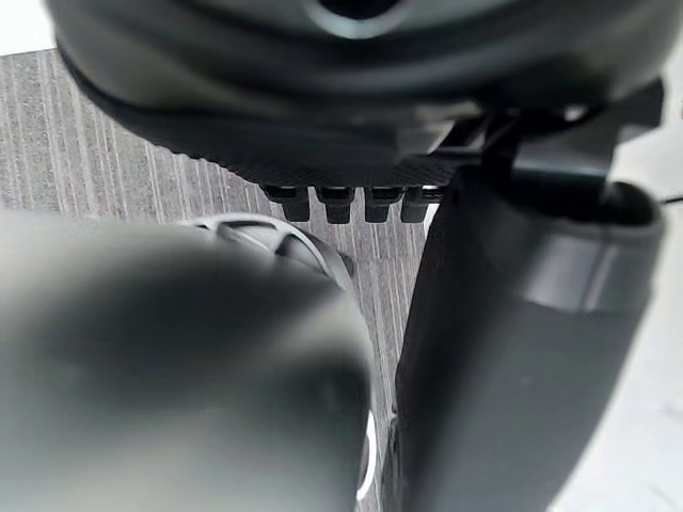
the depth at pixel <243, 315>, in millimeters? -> roughly 80 millimetres
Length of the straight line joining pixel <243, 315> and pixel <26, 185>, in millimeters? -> roughly 759 millimetres
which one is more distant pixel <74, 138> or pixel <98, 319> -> pixel <74, 138>
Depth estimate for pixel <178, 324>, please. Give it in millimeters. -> roughly 70 millimetres
